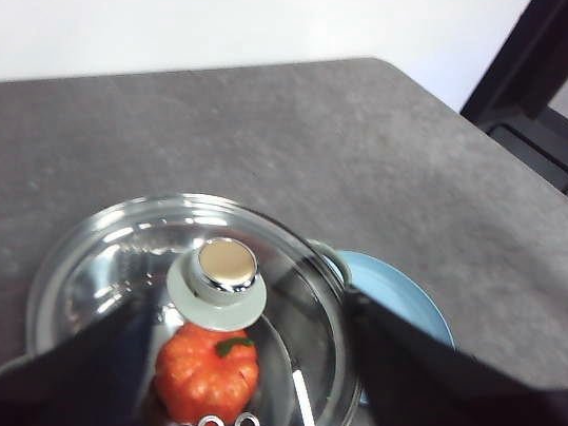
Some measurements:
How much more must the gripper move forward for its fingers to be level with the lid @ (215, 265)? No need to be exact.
Around 16 cm to go.
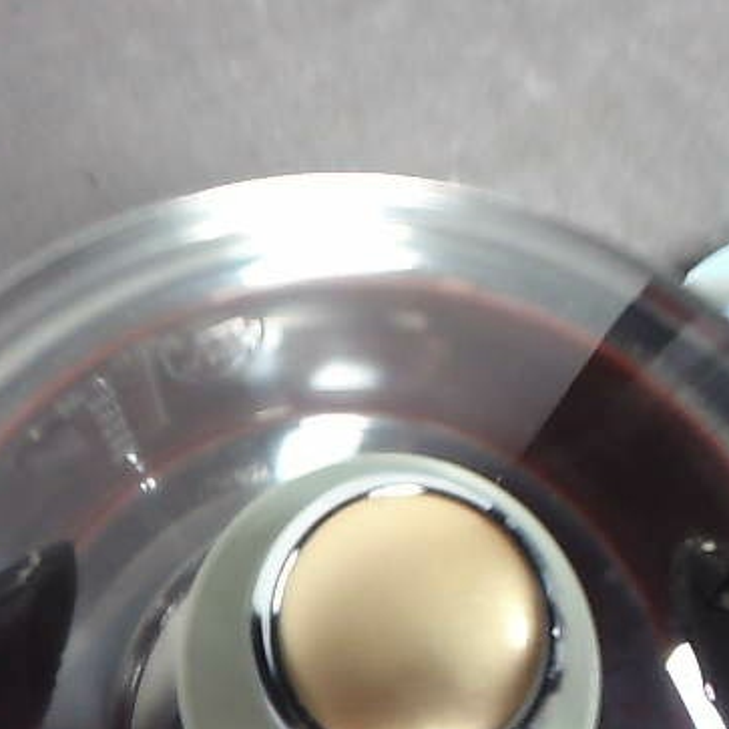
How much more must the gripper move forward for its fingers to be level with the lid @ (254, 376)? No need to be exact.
Around 12 cm to go.
